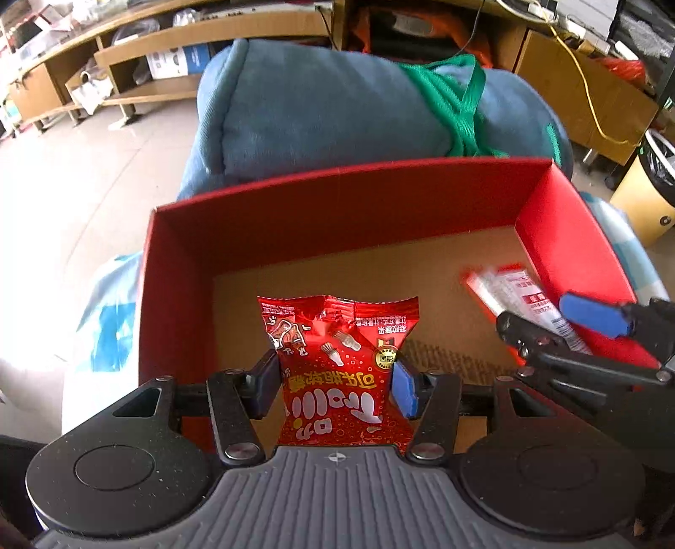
depth of the red cardboard box at 363,199 187 mm.
Is it the red candy packet at 338,368 or pixel 476,280 that's closer to the camera? The red candy packet at 338,368.
Depth reading at pixel 206,324? 189 mm.
Give me the direct distance from the red candy packet at 338,368 to the red cardboard box at 363,199. 104 mm.
Need depth of pixel 426,50 from the camera. 553 mm.
How far away does pixel 494,198 sit from the point where this was shot? 206 mm.
Tell me the distance between pixel 206,324 and pixel 426,50. 732 mm.
